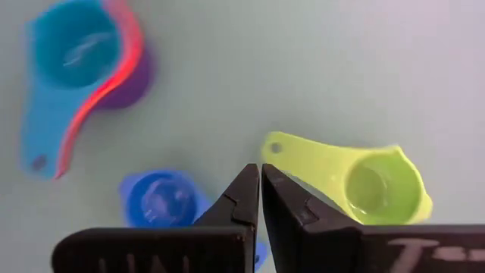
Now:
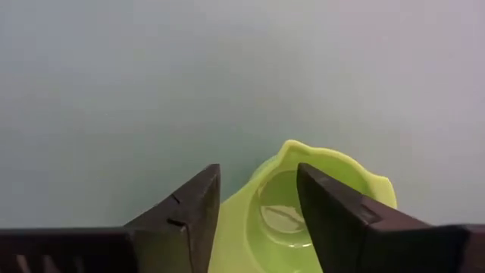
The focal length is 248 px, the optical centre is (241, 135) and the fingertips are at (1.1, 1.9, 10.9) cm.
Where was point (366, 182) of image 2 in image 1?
[418, 199]
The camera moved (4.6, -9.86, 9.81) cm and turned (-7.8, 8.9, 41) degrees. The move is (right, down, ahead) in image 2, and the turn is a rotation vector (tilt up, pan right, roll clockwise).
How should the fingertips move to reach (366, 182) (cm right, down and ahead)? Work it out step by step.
Match in image 1: (418, 199)
Lens distortion: small
With the camera's turn undone = (418, 199) rotated by (7.8, -8.9, -41) degrees = (356, 56)
Disparity in y = 56 - 182 = -126 px
Pixels from centre = 56 - 135 = -79 px
Depth = (focal length * move down - pixels from centre * move ahead) / disparity = (248 * (-9.86) - (-79) * 9.81) / (-126) = (-2445.28 - (-774.99)) / (-126) = -1670.29 / (-126) = 13.3 cm
Right of the camera = (x - centre x) * depth / focal length = (366 - 241) * 13.3 / 248 = 6.7 cm
Down from the camera = (y - centre y) * depth / focal length = (182 - 135) * 13.3 / 248 = 2.5 cm
Offset = (right, down, depth) - fingertips = (6.7, 2.5, 13.3) - (1.1, 1.9, 10.9) = (5.6, 0.6, 2.4) cm
If I closed now, would that point be between the fingertips? no
